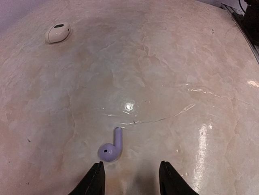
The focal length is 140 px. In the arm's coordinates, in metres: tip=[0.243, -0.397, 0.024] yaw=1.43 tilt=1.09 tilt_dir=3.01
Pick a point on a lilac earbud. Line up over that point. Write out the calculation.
Lilac earbud: at (111, 148)
Where the gripper would land: (132, 171)
Gap right in the image ≈ -0.017 m
Gap up in the image ≈ 0.020 m
Image right, in the arm's axes = (cos(yaw), sin(yaw)) = (cos(1.43), sin(1.43)) = (0.140, 0.990)
Image up, in the arm's axes = (-sin(yaw), cos(yaw)) = (-0.990, 0.140)
Move = gap right * image right + gap up * image up = -0.017 * (0.140, 0.990) + 0.020 * (-0.990, 0.140) = (-0.022, -0.014) m
New position = tip + move = (0.243, -0.397) + (-0.022, -0.014) = (0.221, -0.411) m
Distance to move = sqrt((-0.022)^2 + (-0.014)^2) = 0.026 m
Lined up before the move (within 0.02 m)? 0.026 >= 0.02, so no
